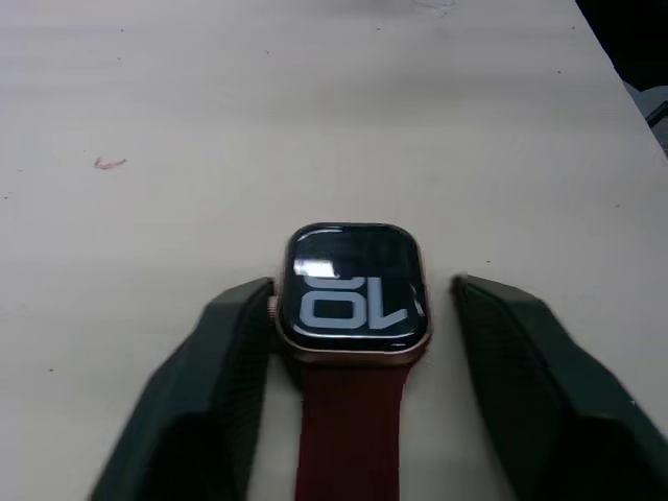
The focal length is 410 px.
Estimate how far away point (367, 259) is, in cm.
9.7
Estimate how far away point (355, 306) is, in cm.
8.8
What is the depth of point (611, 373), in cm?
6.2
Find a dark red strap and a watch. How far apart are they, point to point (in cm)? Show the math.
Dark red strap: at (349, 446), depth ≈ 7.8 cm
Watch: at (351, 317), depth ≈ 8.6 cm
Offset across the image ≈ 2.3 cm
Depth offset = 8.6 − 7.8 = 0.8 cm
Distance = √(offset across the image² + depth offset²) = √(2.3² + 0.8²) = 2.4 cm
